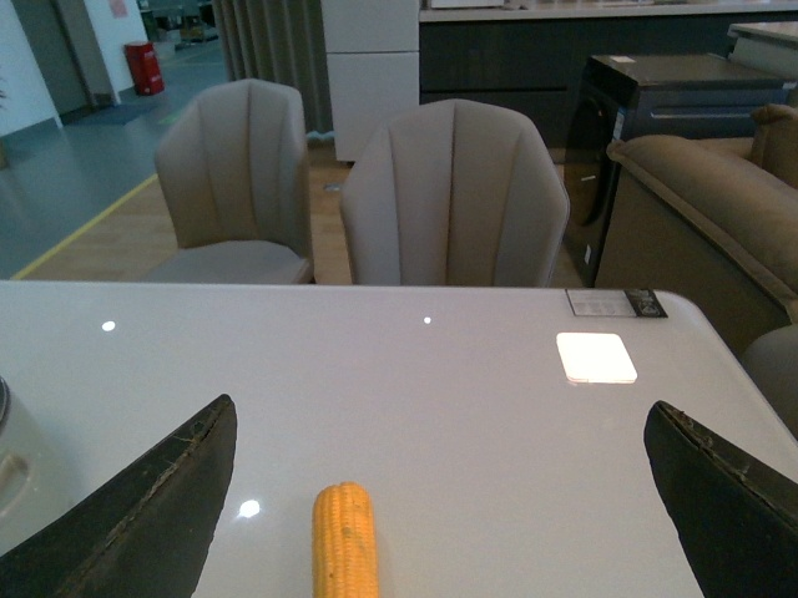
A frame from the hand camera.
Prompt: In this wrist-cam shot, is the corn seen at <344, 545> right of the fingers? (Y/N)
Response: N

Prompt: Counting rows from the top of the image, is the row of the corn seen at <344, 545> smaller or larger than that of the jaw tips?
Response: larger

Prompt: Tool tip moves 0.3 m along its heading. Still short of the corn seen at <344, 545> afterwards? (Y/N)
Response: N

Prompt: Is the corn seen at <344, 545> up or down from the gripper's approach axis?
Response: down

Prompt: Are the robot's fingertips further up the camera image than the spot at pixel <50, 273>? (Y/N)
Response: N

